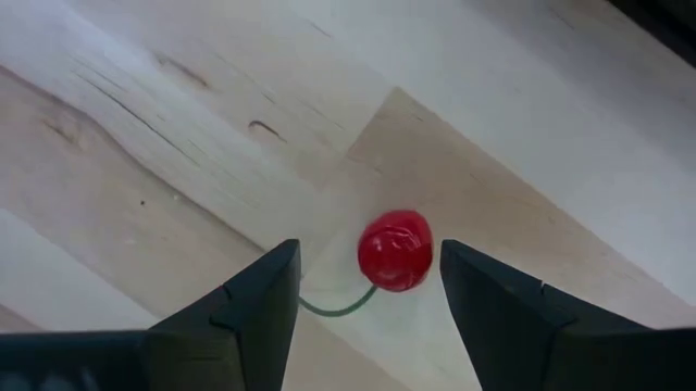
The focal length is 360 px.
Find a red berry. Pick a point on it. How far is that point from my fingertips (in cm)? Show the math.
Where the fingertips would meet: at (381, 254), depth: about 10.9 cm
Red berry: at (394, 250), depth: about 10.8 cm
Ahead = object depth - fingertip depth = 10.8 - 10.9 = -0.1 cm
Right of the fingertips: about 0.4 cm
Down from the fingertips: about -0.1 cm
Distance = sqrt(ahead^2 + right^2 + down^2) = sqrt((-0.1)^2 + 0.4^2 + (-0.1)^2) = 0.4 cm
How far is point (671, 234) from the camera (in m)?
0.114
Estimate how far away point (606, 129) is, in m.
0.109
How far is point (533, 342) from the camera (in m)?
0.064
